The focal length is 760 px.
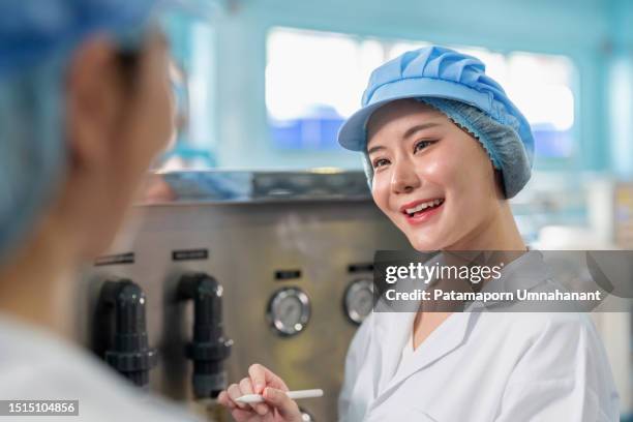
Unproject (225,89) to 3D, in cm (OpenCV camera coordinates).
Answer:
(-37, -49, 307)

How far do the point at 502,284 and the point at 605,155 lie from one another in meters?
3.92

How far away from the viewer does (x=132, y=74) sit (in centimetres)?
37

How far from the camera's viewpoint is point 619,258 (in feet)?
2.89

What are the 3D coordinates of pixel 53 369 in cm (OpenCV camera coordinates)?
(-13, 8, 36)

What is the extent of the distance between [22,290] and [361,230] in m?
0.85

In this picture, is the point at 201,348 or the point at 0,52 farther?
the point at 201,348

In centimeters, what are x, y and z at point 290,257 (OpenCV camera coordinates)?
(-4, 7, 112)

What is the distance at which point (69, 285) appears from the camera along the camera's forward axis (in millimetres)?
405

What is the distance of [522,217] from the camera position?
1157mm

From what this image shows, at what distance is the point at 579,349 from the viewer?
2.57 ft

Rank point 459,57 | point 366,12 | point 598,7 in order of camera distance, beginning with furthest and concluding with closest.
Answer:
point 598,7
point 366,12
point 459,57

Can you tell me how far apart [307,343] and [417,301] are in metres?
0.23

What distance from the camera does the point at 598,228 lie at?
3.00m

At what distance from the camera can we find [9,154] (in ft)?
1.06

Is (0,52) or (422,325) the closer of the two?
(0,52)

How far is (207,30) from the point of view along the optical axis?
3.00 m

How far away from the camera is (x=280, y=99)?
10.6 ft

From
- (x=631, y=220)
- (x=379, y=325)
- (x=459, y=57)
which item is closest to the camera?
(x=459, y=57)

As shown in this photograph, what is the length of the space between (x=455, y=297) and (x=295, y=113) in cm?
243

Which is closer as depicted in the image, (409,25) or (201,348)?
(201,348)

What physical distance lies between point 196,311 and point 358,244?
297 mm

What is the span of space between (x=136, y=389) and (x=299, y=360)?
267 mm
